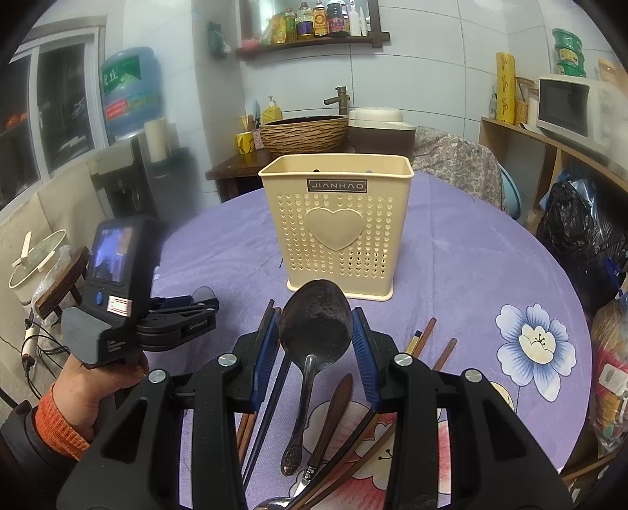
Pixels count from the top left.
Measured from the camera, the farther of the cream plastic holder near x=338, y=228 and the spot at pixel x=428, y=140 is the spot at pixel x=428, y=140.
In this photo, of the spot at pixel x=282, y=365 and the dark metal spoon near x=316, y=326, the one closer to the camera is the dark metal spoon near x=316, y=326.
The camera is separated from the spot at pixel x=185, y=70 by 679 millimeters.
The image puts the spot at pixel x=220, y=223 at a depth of 470 millimeters.
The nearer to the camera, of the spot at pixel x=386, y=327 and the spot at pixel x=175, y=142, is the spot at pixel x=386, y=327.
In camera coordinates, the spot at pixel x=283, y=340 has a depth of 108 millimeters.
